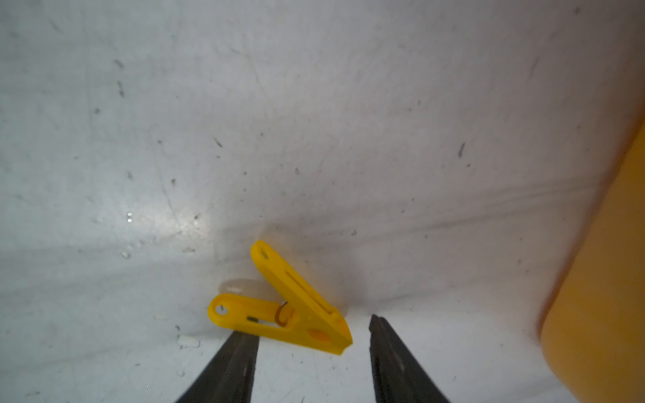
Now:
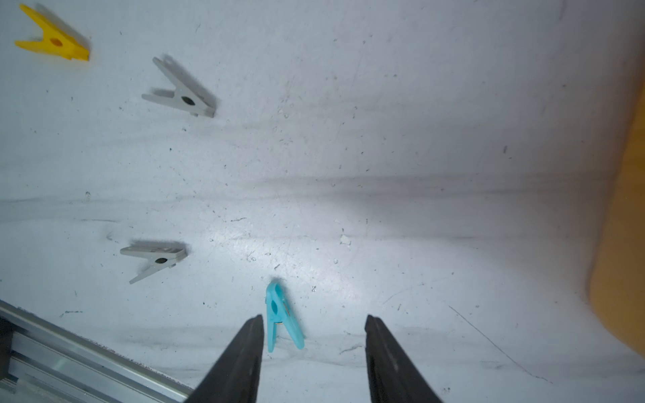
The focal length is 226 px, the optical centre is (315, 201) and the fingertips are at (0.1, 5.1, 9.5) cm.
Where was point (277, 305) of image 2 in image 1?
out of view
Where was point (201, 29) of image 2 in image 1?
out of view
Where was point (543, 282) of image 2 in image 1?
[490, 329]
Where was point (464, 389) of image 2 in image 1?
out of view
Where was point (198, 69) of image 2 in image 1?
out of view
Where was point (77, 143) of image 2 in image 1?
out of view
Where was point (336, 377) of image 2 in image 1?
out of view
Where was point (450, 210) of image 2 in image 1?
[370, 263]
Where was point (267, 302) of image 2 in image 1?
out of view
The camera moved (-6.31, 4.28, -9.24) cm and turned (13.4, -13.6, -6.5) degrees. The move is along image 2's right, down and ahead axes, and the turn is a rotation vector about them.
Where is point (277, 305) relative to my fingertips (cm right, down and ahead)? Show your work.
Same point in image 1: out of view, so can't triangulate
Depth ≈ 18.5 cm
Right of the camera ≈ -3.1 cm
Down from the camera ≈ 7.9 cm
From the fingertips = (right, down, depth) - fingertips = (-3.1, 7.9, 18.5) - (0.1, 5.1, 9.5) = (-3.2, 2.8, 9.0) cm
Would the fingertips close on that exact spot? no
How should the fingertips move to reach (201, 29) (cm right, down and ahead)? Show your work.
Same point in image 1: out of view, so can't triangulate
Depth ≈ 17.3 cm
Right of the camera ≈ -8.7 cm
Down from the camera ≈ -12.3 cm
From the fingertips = (right, down, depth) - fingertips = (-8.7, -12.3, 17.3) - (0.1, 5.1, 9.5) = (-8.8, -17.4, 7.8) cm
Would the fingertips close on that exact spot? no
